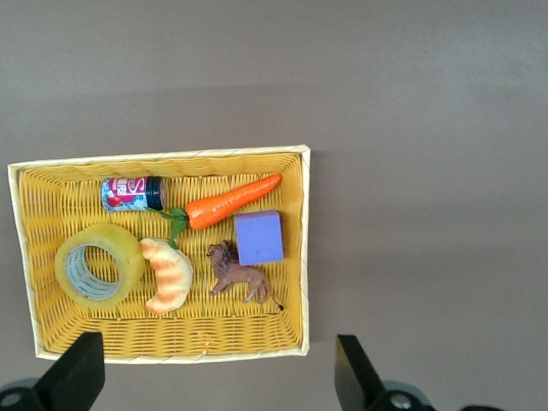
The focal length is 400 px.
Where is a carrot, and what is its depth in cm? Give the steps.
Location: (207, 211)
Edges: (189, 218), (269, 191)
Size in the image = √((269 - 189)² + (218 - 191)²) = 84 px
Real size ≈ 11.7 cm
Depth = focal length × real size / size in the image = 400 × 11.7 / 84 = 55.7 cm
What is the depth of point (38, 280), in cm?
54.8
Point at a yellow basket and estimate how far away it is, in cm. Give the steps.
Location: (55, 194)
Edges: (23, 267), (307, 249)
Size in the image = √((307 - 23)² + (267 - 249)²) = 285 px
Real size ≈ 38.3 cm
Depth = focal length × real size / size in the image = 400 × 38.3 / 285 = 53.8 cm
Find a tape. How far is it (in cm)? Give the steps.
Location: (91, 291)
Edges: (69, 295), (131, 233)
Size in the image = √((131 - 69)² + (295 - 233)²) = 88 px
Real size ≈ 12.0 cm
Depth = focal length × real size / size in the image = 400 × 12.0 / 88 = 54.5 cm
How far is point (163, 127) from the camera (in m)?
0.563
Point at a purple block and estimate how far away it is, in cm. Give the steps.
Location: (257, 228)
Edges: (256, 213), (262, 262)
Size in the image = √((262 - 256)² + (262 - 213)²) = 49 px
Real size ≈ 6.7 cm
Depth = focal length × real size / size in the image = 400 × 6.7 / 49 = 54.7 cm
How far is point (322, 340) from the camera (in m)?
0.617
